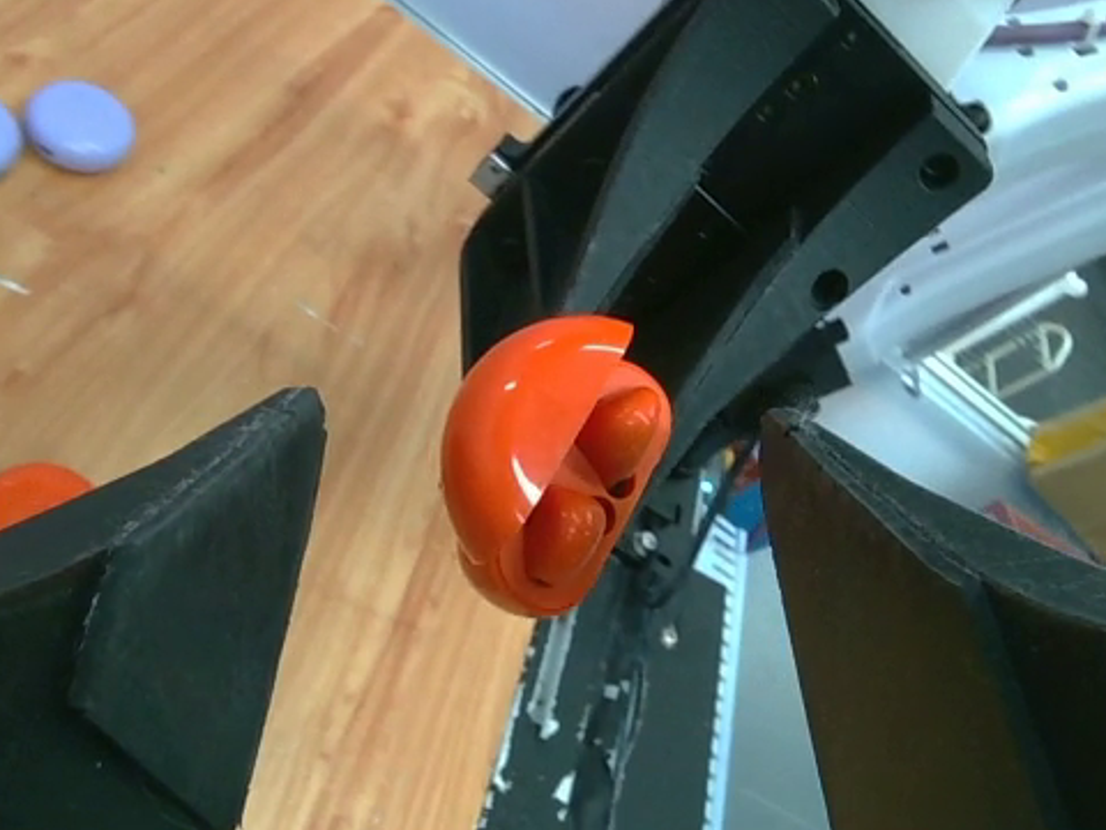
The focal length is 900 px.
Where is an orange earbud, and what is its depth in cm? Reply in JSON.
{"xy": [556, 436], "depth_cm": 13.8}
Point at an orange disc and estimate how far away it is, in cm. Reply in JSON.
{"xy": [28, 489], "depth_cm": 32.5}
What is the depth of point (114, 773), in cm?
8.0
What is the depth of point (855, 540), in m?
0.100
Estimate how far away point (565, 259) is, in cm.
19.6
